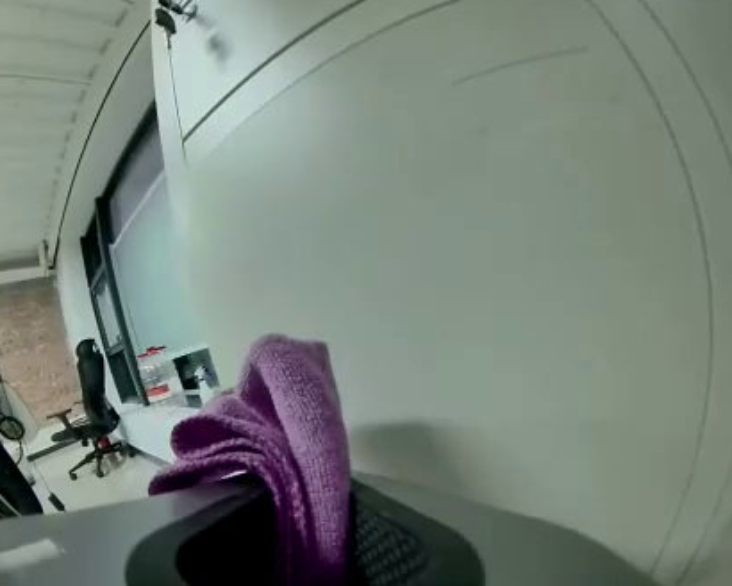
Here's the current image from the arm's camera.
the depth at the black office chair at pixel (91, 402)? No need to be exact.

56 in

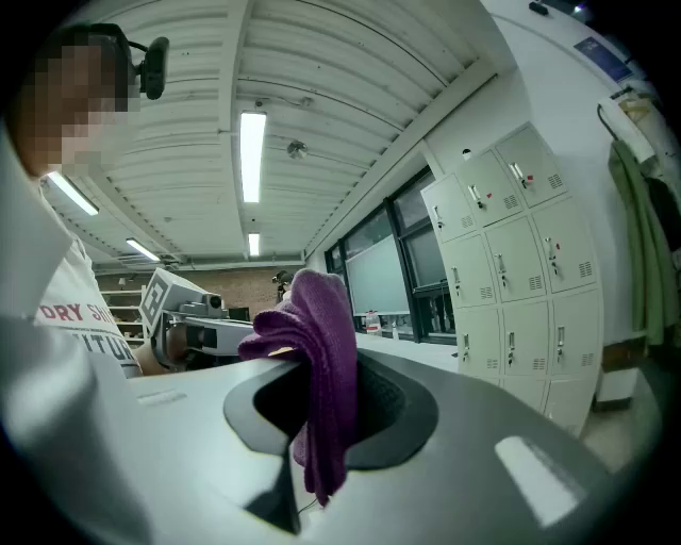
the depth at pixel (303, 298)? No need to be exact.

4 in

